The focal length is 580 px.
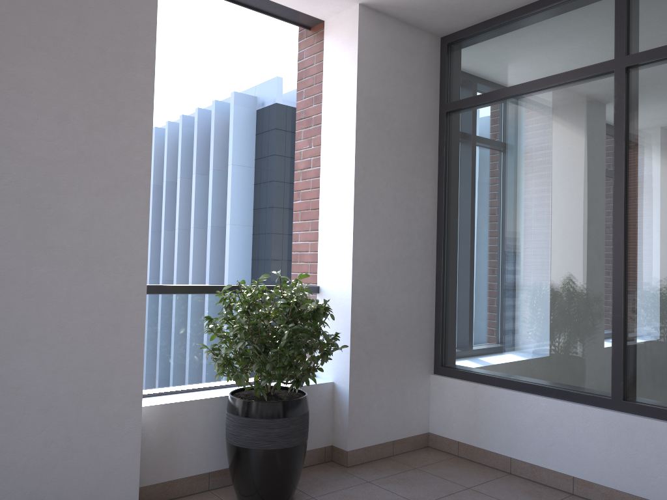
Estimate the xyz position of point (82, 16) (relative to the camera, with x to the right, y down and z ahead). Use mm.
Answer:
(-1126, -1047, 2590)

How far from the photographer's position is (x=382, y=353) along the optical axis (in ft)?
12.3

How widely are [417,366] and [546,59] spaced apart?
2.13 meters

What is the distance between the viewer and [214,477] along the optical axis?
314cm

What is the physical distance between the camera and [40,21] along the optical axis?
2.48m

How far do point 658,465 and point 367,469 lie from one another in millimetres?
1571

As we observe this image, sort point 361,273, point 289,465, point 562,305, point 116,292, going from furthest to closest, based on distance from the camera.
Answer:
1. point 361,273
2. point 562,305
3. point 289,465
4. point 116,292

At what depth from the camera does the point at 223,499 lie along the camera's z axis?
9.89ft

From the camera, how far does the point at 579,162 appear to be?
333cm

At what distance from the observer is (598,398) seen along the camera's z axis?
10.4 feet

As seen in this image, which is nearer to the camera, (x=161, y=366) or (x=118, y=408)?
(x=118, y=408)

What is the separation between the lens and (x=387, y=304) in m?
3.78

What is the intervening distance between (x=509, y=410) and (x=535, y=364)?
12.9 inches

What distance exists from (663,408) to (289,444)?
6.19 ft

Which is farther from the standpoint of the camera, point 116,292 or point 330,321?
point 330,321

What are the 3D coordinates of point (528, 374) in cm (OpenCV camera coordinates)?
(119, 76, 352)

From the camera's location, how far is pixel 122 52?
2702 mm

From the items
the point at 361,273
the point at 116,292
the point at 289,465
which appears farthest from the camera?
the point at 361,273

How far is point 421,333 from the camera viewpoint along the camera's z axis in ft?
13.1

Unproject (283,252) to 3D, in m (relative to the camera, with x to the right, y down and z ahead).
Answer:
(-5.55, 0.33, 64.32)

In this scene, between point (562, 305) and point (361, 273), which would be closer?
point (562, 305)

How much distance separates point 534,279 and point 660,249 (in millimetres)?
735

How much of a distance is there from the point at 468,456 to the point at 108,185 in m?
2.75
